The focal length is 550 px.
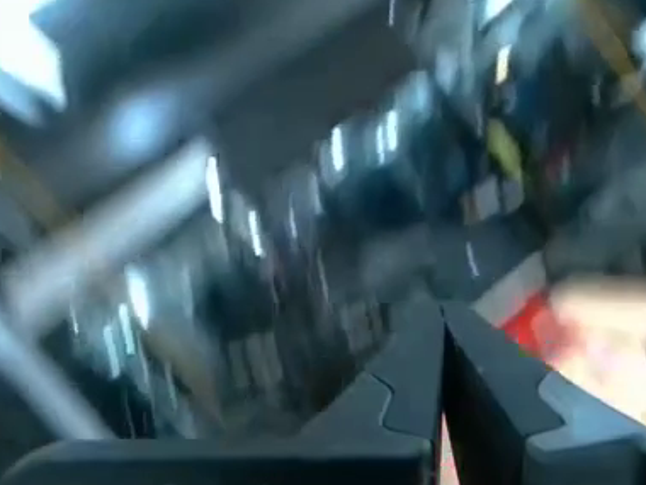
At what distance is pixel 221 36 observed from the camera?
3429 millimetres

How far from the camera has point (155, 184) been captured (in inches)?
137.04

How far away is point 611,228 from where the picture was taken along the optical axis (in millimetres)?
3425

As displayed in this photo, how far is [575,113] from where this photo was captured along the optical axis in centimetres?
262.2

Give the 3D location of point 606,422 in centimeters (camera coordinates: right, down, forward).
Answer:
(3.1, 2.0, 5.7)

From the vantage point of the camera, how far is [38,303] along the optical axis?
137.13 inches

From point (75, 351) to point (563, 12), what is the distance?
12.494 feet

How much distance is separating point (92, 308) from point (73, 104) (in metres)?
1.217

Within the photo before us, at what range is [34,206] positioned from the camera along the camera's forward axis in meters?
3.456

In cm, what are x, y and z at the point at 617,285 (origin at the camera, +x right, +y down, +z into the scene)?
(36.8, 5.3, 64.7)

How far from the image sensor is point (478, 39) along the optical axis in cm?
349.3

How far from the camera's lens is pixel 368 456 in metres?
0.035

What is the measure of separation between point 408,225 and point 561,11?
180.2cm

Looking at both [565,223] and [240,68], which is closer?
[240,68]

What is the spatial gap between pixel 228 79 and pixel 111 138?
78.4 cm

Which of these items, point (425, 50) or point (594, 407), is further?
point (425, 50)

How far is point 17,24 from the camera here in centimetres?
321.8

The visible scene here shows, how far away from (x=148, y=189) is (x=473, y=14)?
2348mm

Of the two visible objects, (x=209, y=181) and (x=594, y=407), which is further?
(x=209, y=181)

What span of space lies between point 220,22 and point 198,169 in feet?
2.962

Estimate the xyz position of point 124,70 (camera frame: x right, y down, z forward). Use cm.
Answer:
(-116.5, -102.8, 341.4)

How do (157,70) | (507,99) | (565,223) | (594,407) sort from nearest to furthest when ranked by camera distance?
1. (594,407)
2. (507,99)
3. (157,70)
4. (565,223)

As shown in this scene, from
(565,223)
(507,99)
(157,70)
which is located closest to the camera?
(507,99)
